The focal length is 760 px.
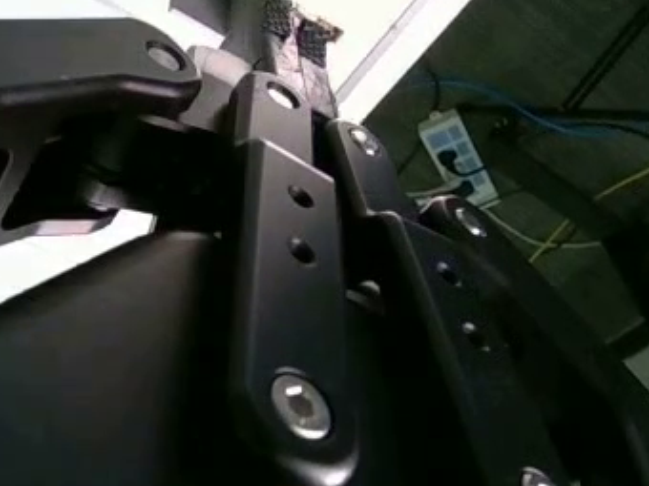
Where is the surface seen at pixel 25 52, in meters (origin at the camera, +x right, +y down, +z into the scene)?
(-0.041, -0.026, 0.098)

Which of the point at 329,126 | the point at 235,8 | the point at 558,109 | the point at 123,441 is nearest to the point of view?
the point at 123,441

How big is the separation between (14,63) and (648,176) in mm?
1544

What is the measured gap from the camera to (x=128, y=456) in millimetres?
66

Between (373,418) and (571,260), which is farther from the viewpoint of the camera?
(571,260)

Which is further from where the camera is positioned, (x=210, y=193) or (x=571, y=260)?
(x=571, y=260)

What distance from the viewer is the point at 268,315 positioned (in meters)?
0.080

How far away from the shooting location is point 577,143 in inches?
56.28

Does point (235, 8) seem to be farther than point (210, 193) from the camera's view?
Yes

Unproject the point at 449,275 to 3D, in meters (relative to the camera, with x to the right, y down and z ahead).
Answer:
(0.017, 0.005, 0.111)

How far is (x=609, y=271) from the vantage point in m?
1.654

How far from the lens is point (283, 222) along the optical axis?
0.095 meters

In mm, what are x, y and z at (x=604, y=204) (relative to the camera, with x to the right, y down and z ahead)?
(526, -74, 1532)

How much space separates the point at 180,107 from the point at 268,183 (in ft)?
0.095

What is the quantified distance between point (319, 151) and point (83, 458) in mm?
86

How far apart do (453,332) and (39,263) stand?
1.229 feet

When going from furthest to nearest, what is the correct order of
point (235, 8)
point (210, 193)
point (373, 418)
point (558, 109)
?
point (558, 109)
point (235, 8)
point (210, 193)
point (373, 418)

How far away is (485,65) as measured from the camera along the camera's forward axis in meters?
1.326

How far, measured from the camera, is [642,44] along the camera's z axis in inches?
51.67

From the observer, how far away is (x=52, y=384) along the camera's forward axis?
0.066 metres

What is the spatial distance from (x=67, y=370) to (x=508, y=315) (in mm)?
74

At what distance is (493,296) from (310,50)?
77 millimetres

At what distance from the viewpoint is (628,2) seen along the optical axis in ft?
4.168
